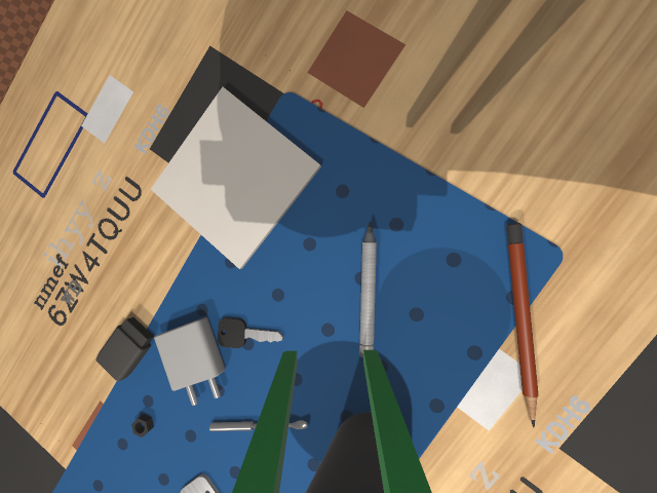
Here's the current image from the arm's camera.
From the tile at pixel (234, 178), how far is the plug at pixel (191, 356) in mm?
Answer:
~130 mm
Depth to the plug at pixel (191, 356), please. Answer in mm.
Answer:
Approximately 229 mm.
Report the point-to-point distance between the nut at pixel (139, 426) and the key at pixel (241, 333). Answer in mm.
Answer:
They're about 115 mm apart.
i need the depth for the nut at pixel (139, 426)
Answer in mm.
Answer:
It's 251 mm away.
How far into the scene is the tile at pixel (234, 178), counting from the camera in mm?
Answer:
233 mm from the camera.
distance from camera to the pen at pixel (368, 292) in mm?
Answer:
211 mm from the camera.
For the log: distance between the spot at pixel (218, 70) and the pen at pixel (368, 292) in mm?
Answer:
194 mm or so.
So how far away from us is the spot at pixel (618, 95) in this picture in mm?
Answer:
Estimated at 193 mm.
